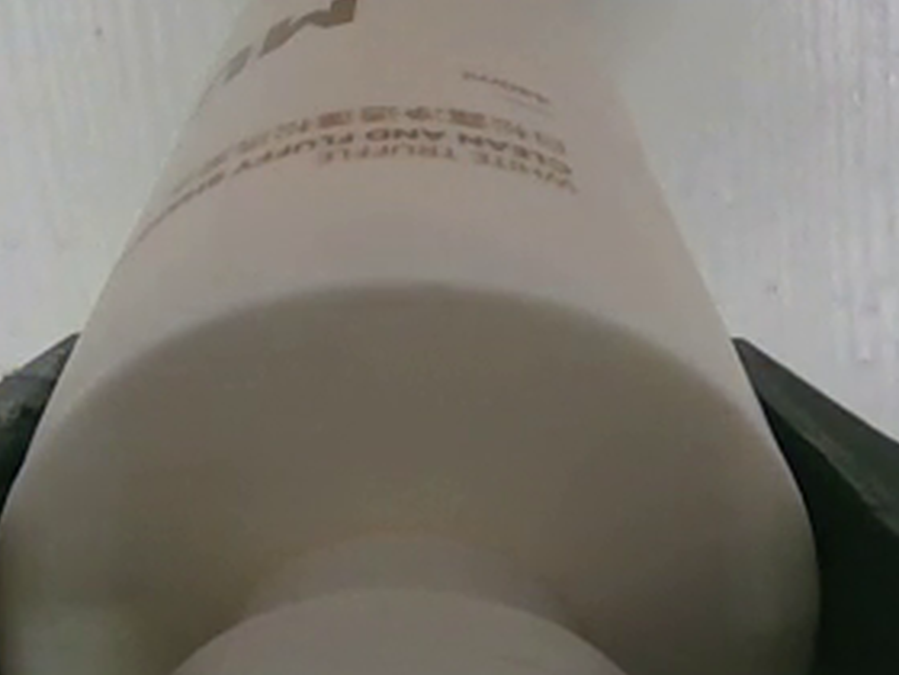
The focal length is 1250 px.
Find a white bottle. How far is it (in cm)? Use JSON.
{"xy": [406, 564], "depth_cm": 9.0}
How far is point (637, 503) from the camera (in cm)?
9.5
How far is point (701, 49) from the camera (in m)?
0.23
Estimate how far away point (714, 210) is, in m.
0.25
